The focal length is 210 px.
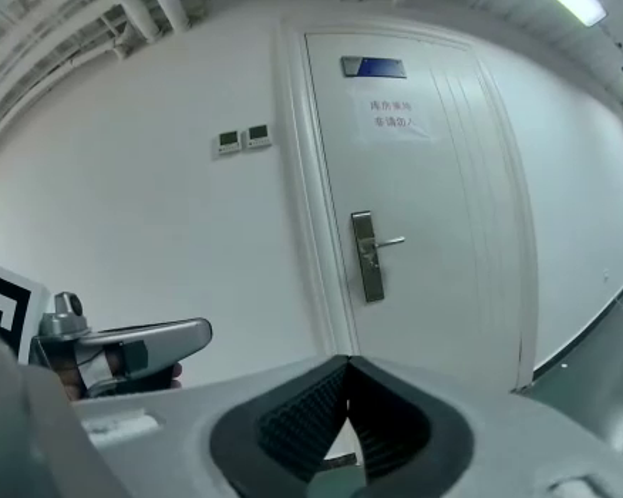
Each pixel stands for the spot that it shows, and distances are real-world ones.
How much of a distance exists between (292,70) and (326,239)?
691mm

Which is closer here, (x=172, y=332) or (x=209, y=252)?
(x=172, y=332)

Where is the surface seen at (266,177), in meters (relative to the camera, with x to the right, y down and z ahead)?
(-0.159, -0.247, 0.731)

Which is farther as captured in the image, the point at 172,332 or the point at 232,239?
the point at 232,239

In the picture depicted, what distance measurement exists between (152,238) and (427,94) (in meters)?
1.247

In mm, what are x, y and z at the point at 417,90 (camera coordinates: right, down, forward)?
(432, -694, 726)

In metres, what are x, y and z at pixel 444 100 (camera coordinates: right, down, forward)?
(0.567, -0.674, 0.725)

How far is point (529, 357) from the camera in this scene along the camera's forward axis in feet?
2.416

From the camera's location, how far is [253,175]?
2.396 feet

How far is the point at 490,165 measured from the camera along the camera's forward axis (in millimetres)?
725

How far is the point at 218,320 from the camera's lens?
0.737 metres

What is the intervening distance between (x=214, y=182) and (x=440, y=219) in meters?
0.852

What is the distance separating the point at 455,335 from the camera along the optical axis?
74.4 cm

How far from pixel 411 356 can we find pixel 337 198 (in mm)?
685

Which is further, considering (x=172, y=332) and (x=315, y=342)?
(x=315, y=342)

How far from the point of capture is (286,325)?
0.742m

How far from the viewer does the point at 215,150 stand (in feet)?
2.380

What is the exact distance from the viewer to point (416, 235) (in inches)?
29.10

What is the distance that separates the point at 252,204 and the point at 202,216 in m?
0.184

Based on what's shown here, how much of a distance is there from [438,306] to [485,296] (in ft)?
0.824

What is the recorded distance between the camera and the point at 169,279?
2.398 ft
